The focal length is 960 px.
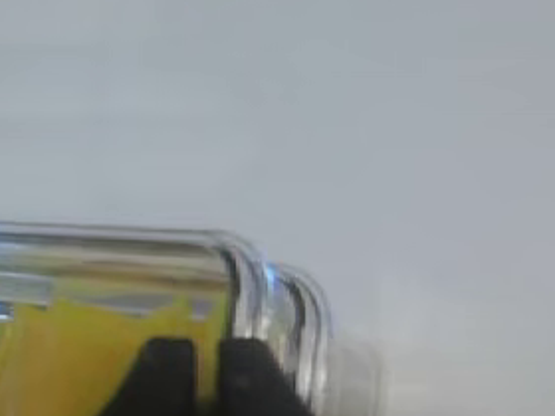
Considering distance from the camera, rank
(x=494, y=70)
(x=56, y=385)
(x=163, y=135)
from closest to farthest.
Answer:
(x=56, y=385), (x=494, y=70), (x=163, y=135)

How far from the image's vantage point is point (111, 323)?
178 millimetres

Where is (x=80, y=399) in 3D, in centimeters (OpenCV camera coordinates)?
(-3.6, 3.5, 17.2)

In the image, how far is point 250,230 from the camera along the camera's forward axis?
0.215m

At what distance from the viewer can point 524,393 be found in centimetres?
18.2

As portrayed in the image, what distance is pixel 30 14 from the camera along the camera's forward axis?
0.855ft

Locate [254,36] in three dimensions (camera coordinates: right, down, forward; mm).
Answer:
(-5, -40, 228)

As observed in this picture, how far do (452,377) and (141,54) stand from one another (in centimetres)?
11.1

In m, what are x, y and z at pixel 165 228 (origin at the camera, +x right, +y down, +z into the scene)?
(-0.026, 0.005, 0.224)

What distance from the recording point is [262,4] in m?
0.230

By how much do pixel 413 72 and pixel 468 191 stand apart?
0.098 feet

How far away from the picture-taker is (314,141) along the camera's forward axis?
21.4 cm

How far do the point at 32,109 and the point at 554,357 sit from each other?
0.144 metres

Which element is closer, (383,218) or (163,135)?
(383,218)

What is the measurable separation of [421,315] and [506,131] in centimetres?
4.0

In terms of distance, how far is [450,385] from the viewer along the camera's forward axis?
0.616 ft

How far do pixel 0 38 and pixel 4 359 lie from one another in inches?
4.30

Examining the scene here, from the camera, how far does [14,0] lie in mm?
265

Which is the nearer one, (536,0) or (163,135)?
(536,0)

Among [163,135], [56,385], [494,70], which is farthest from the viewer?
[163,135]

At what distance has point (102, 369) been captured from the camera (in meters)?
0.172

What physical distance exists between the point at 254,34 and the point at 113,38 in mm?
41
